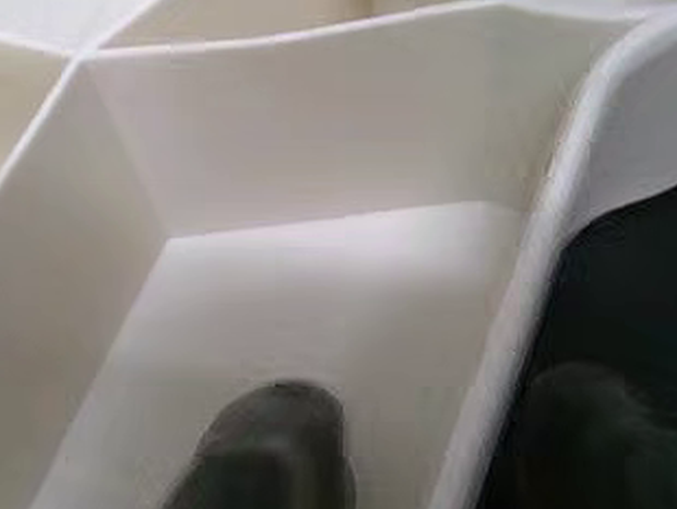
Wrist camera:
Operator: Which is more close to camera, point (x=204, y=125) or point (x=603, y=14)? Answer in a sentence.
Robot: Point (x=603, y=14) sits closer.
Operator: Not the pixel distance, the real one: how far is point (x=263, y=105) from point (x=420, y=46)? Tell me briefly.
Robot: 2.2 centimetres or so.
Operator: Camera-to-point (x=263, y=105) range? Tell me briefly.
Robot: 11.4 centimetres from the camera.
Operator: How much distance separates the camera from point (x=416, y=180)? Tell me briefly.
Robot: 12.4 centimetres.
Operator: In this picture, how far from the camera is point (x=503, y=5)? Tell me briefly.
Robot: Roughly 9.6 centimetres from the viewpoint.
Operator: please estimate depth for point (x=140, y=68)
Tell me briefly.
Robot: 10.9 centimetres or so.
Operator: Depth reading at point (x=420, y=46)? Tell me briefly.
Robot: 10.3 centimetres or so.
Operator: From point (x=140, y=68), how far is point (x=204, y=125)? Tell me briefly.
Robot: Looks like 1.1 centimetres.
